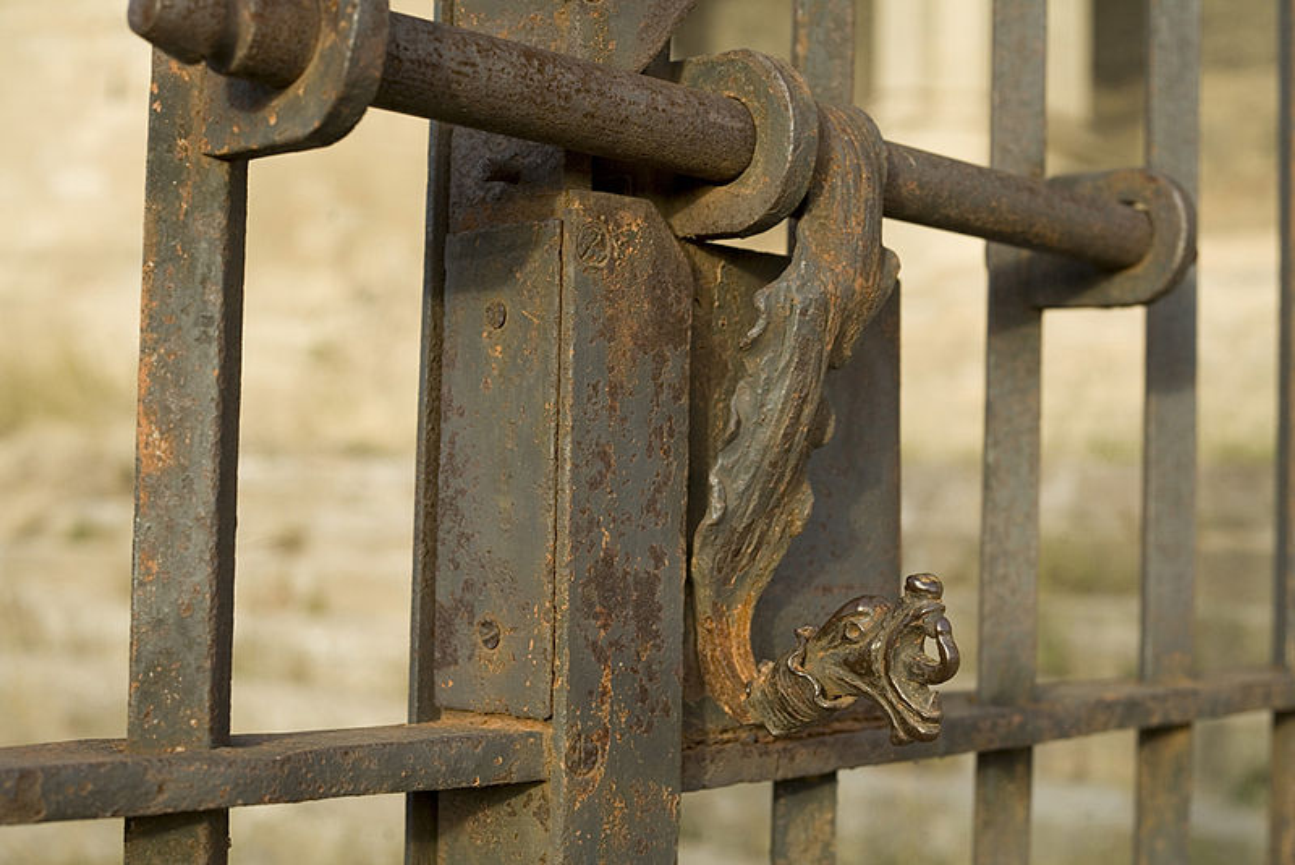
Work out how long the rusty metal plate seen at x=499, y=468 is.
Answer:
about 17.4 cm
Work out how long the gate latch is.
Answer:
about 24.1 cm
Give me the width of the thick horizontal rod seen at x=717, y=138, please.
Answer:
about 2.8 cm
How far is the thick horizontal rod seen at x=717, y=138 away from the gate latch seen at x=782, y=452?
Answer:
about 11.9 cm
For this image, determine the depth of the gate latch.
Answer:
about 89.1 cm
